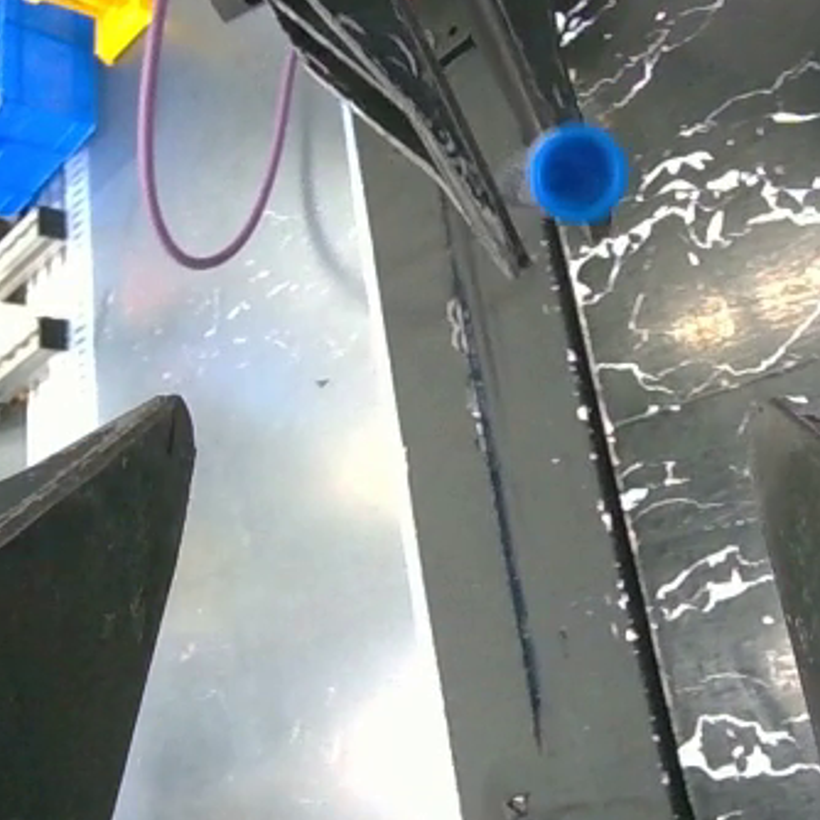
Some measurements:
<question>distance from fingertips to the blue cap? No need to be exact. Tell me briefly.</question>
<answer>My estimate: 4 cm.</answer>
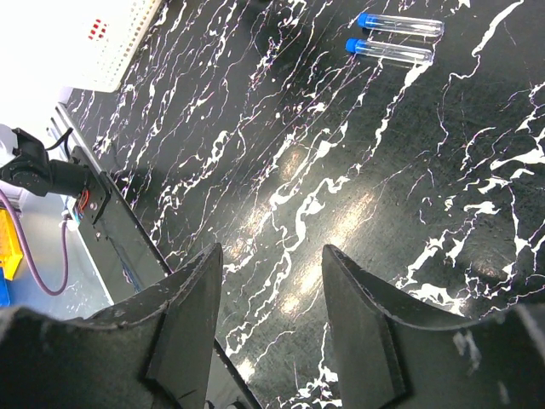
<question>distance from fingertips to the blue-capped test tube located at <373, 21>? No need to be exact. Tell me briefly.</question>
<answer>My estimate: 29 cm.</answer>
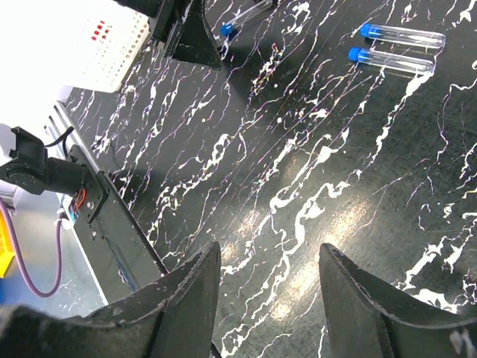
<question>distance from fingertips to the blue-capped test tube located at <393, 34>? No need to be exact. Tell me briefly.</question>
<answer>My estimate: 29 cm.</answer>
